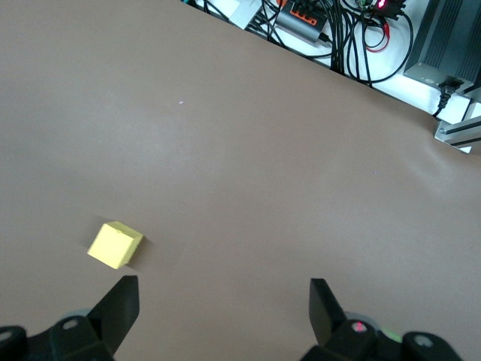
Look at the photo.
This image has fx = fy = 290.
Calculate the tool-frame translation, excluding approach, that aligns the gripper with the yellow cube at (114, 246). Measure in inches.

It's 8.7 inches left and 3.2 inches down.

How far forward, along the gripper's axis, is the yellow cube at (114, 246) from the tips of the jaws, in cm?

Roughly 35.1 centimetres.

